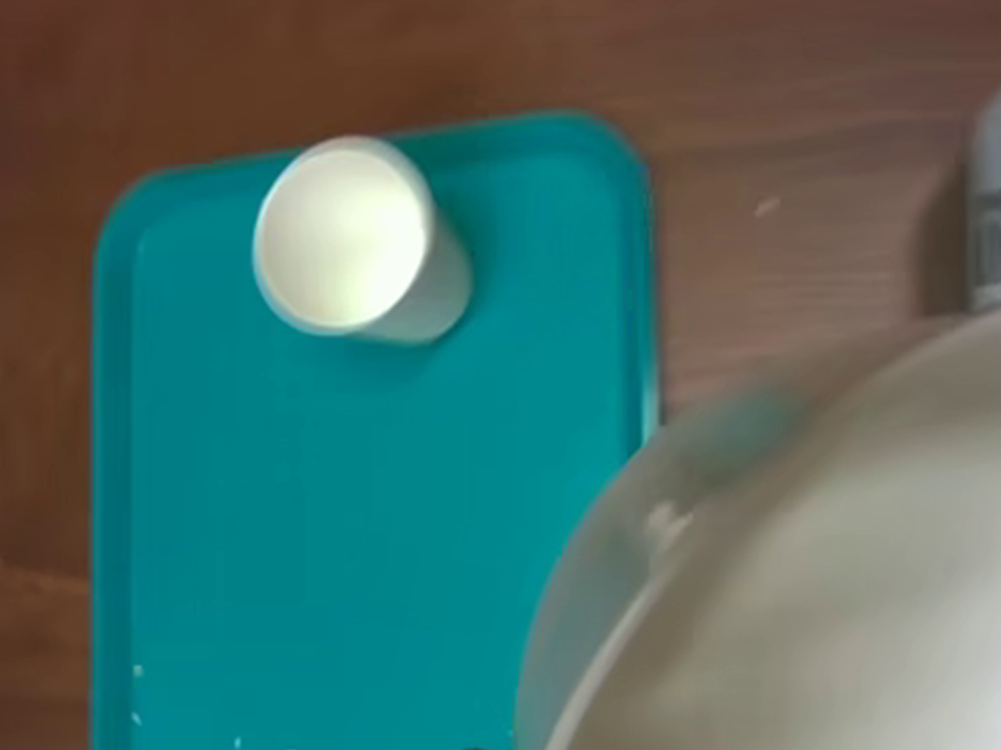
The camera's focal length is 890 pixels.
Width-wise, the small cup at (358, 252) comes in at 0.08m.
